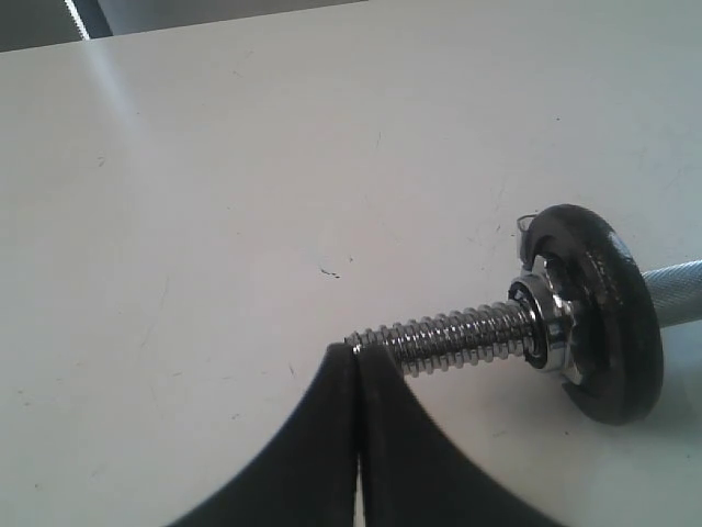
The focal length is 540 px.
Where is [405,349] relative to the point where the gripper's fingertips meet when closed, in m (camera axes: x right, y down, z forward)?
(0.020, 0.011, 0.089)

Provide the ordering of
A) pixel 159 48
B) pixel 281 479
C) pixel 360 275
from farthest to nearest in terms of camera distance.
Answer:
pixel 159 48 → pixel 360 275 → pixel 281 479

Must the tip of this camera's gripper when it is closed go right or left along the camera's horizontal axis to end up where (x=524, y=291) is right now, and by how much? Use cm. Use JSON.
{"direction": "right", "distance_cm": 6.9}

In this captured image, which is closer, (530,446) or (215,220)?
(530,446)

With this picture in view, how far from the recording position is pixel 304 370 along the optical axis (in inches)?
10.55

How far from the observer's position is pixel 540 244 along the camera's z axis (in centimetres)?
23.3

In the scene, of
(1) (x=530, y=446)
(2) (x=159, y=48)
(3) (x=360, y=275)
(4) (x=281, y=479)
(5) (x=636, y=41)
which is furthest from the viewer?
(2) (x=159, y=48)

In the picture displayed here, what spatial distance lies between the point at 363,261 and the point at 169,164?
0.664 ft

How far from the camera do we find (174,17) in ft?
3.374

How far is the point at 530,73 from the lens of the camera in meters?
0.471

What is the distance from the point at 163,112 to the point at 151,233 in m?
0.182

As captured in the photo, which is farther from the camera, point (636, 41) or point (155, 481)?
point (636, 41)

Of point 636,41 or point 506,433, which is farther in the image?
point 636,41

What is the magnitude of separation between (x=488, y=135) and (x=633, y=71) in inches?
5.91

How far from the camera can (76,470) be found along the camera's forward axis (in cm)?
24.4

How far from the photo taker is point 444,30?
56.7 cm

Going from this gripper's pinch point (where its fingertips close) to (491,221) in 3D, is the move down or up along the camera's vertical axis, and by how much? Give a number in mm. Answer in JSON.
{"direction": "up", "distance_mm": 43}

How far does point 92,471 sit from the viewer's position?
0.243m

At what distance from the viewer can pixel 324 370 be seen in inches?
3.94

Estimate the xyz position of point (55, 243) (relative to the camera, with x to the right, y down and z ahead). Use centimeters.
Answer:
(-19.9, 0.3, 37.0)

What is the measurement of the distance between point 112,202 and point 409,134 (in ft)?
0.750

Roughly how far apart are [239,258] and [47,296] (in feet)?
0.386

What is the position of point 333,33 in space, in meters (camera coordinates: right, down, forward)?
(-0.017, -0.228, 0.602)

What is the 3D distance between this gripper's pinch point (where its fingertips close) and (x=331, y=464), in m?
0.047

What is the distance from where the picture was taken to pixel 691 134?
14.67 inches

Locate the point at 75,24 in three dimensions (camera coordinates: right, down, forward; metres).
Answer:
(-0.515, -0.403, 1.027)
